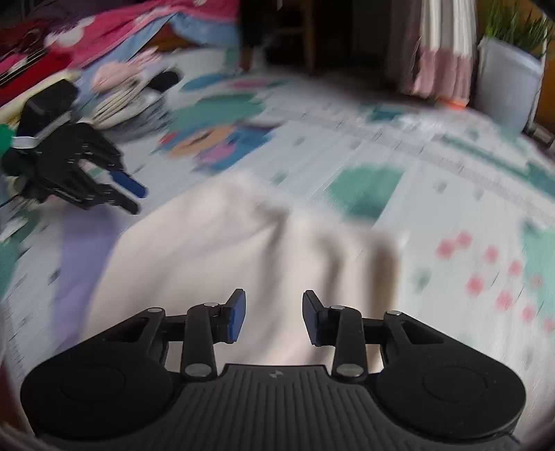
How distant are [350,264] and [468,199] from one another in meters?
0.293

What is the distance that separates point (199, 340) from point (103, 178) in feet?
1.853

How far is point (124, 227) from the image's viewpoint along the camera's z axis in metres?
0.359

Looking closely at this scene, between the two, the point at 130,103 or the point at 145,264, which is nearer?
the point at 145,264

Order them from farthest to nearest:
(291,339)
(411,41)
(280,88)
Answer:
(280,88) > (411,41) > (291,339)

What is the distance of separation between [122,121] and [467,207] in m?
0.798

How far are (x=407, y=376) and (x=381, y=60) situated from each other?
1.445m

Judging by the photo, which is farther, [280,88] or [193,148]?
[280,88]

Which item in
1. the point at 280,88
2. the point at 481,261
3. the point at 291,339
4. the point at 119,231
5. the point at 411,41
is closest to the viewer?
the point at 291,339

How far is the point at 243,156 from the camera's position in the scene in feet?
1.569

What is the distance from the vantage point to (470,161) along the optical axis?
1.513 ft

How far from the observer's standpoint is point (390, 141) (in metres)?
0.515

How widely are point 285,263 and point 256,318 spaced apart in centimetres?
6.7

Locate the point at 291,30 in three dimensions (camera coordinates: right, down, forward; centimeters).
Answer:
(8.7, -91.7, 88.6)

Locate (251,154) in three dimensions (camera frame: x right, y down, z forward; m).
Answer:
(-0.040, -0.153, 0.482)

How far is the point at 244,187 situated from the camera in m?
0.382

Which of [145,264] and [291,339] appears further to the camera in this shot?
[145,264]

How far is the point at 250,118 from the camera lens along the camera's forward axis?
0.629 m

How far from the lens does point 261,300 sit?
0.251 m

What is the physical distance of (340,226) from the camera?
33.2 centimetres

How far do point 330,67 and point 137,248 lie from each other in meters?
1.205

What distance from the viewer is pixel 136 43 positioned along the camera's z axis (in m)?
0.668

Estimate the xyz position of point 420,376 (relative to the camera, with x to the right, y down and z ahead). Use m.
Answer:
(0.036, 0.035, 0.048)
